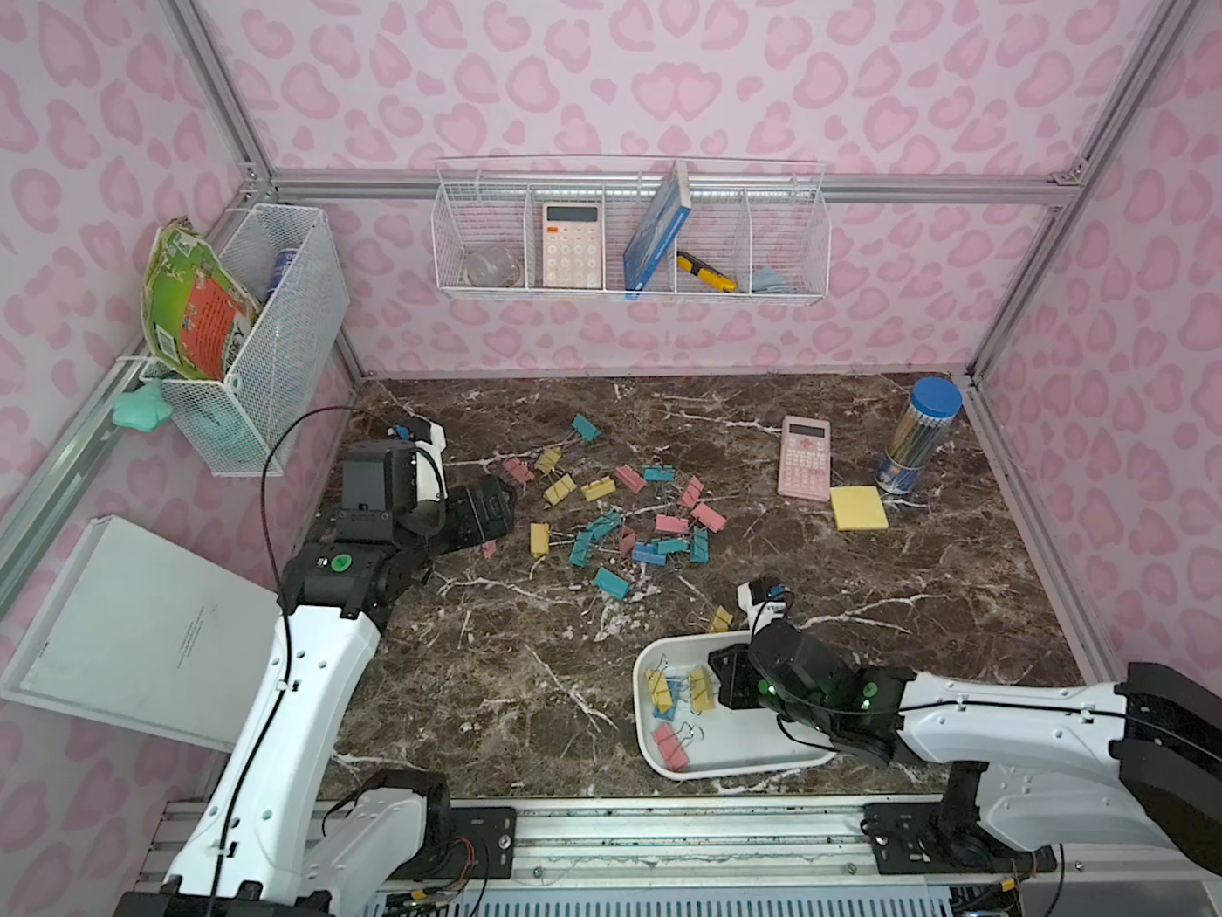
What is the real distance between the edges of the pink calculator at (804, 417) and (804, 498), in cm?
15.9
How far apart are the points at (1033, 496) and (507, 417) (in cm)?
92.0
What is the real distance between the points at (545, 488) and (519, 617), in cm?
21.3
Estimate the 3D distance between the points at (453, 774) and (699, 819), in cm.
30.3
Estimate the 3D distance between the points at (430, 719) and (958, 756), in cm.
61.8
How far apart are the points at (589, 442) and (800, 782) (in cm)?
59.8
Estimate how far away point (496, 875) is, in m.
0.726
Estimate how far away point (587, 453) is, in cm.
112.1
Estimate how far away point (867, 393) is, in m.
1.200
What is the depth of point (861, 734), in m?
0.612
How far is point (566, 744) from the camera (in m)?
0.821
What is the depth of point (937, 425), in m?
0.927
